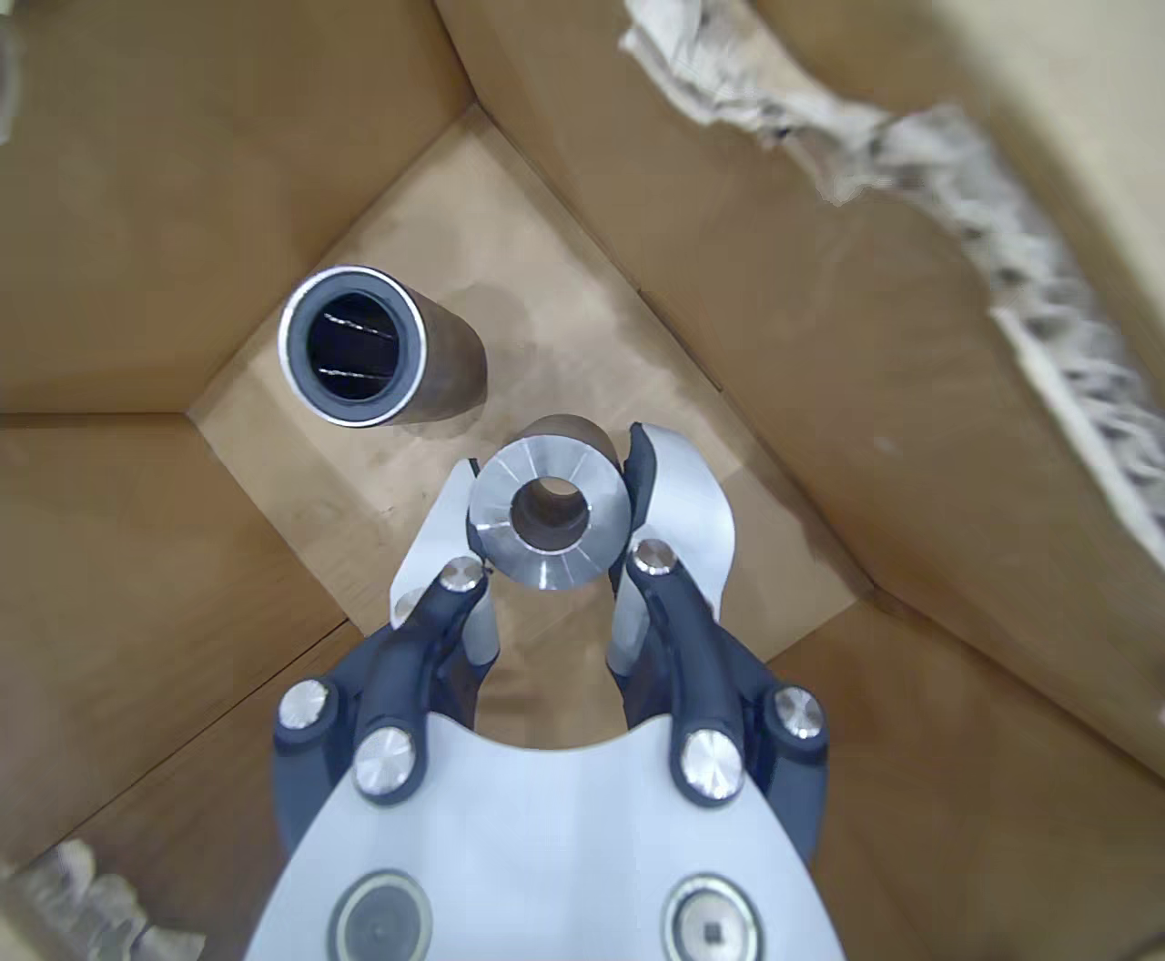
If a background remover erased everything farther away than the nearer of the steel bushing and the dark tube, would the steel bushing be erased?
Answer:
No.
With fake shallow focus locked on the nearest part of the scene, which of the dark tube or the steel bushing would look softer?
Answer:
The dark tube.
